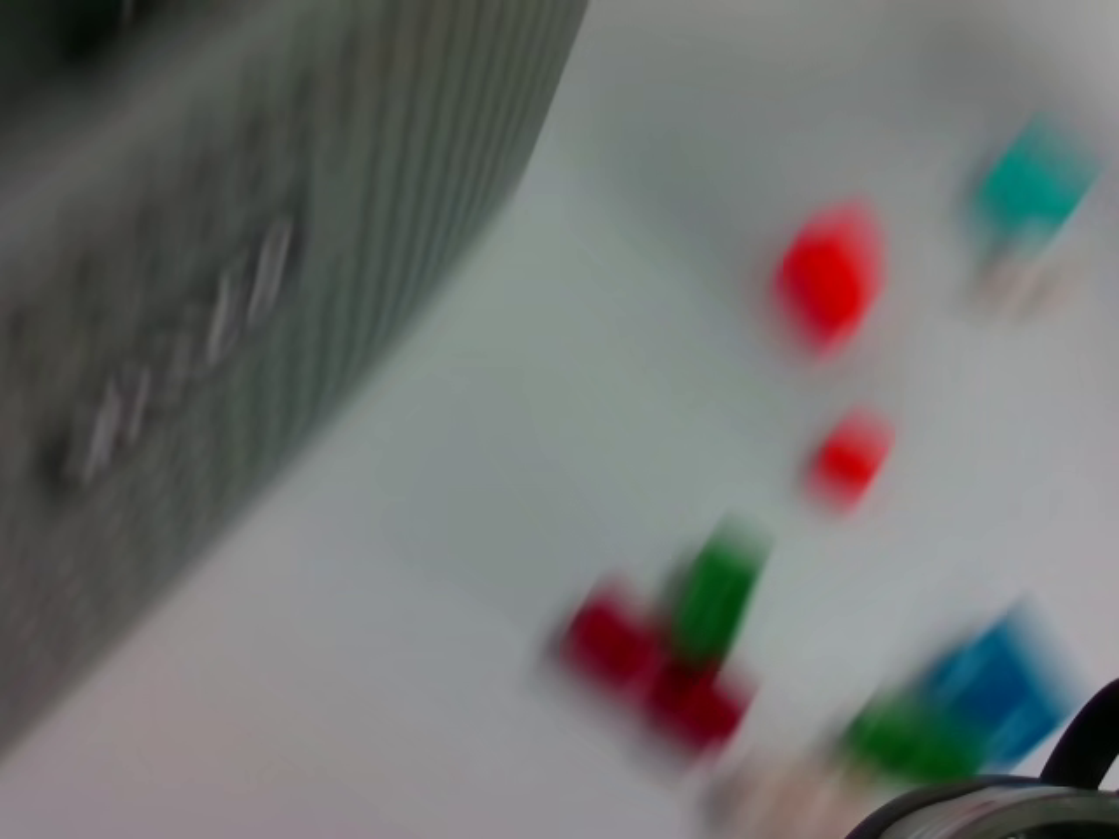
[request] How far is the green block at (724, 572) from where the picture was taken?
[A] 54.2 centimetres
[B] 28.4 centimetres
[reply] B
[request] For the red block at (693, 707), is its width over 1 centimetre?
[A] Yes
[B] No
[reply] A
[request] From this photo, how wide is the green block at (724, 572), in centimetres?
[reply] 1.6 centimetres
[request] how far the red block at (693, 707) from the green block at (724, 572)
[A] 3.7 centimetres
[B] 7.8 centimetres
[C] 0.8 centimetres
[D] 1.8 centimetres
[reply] A
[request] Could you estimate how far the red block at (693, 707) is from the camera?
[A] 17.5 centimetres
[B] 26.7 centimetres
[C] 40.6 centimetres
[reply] B
